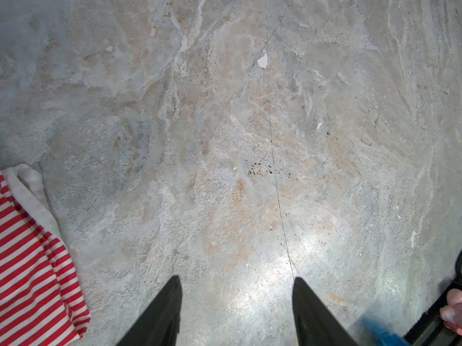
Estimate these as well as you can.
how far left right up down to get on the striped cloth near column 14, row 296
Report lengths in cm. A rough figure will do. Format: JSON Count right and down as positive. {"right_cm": -20, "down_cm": 9}
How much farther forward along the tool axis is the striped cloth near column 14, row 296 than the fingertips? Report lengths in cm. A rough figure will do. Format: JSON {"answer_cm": 6}
